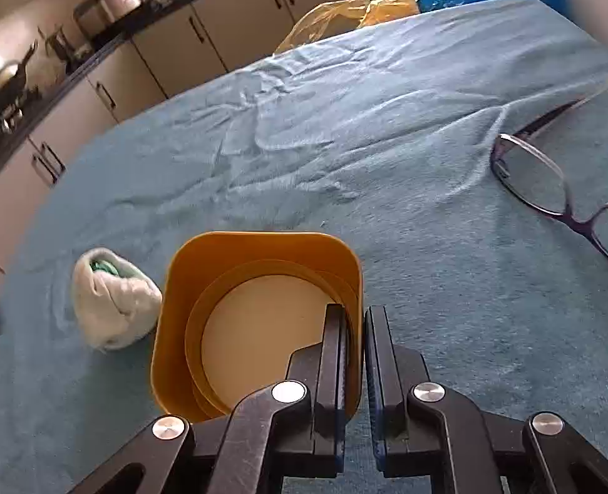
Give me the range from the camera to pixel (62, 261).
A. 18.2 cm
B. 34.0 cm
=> B
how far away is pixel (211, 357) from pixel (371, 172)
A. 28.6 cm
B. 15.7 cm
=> B
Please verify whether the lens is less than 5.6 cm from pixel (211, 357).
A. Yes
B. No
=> B
